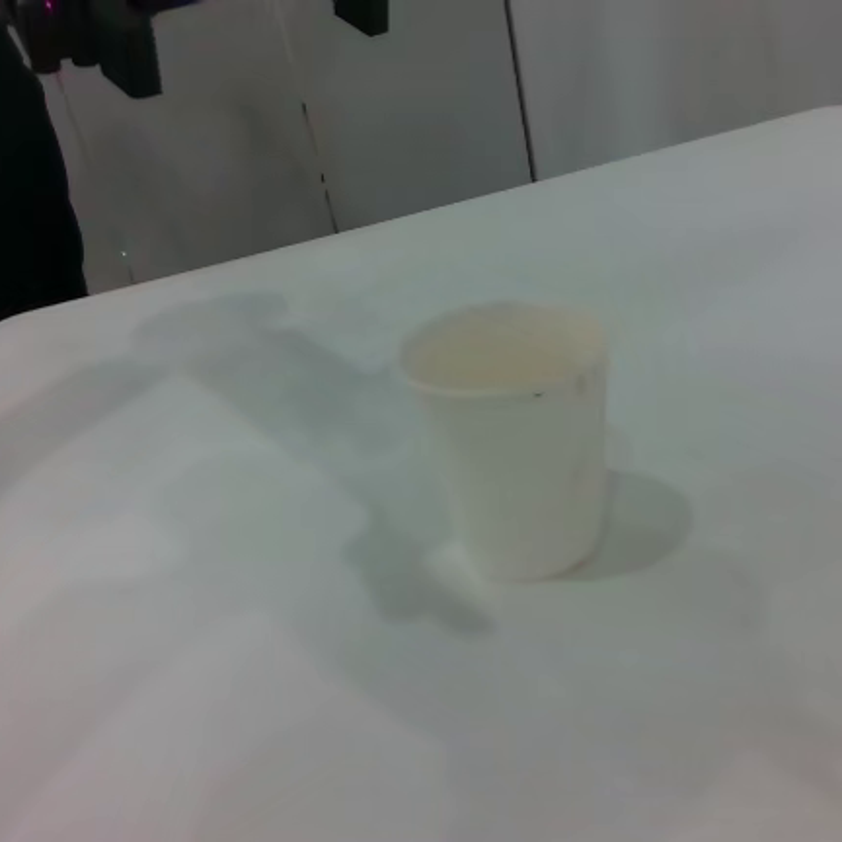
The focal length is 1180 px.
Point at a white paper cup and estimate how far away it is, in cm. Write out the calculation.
Location: (511, 496)
Edge pixels: (504, 305), (504, 579)
Apparent size = 579 - 305 = 274 px
Actual size ≈ 10.1 cm
Distance = focal length · actual size / apparent size = 1180 · 10.1 / 274 = 43.5 cm
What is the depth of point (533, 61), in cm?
183.2
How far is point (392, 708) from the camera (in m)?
0.38
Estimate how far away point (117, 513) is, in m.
0.51
